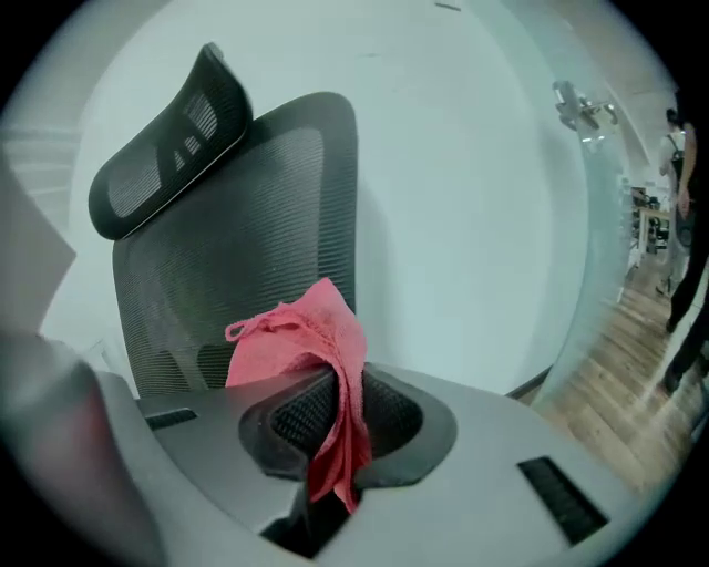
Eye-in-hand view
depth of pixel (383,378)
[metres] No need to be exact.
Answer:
~0.08 m
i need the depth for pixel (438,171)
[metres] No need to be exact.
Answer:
~0.20 m
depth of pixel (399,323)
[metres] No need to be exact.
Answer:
~0.20 m
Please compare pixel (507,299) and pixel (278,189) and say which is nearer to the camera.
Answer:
pixel (278,189)
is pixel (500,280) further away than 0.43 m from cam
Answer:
no
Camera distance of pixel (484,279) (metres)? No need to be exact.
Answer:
~0.20 m
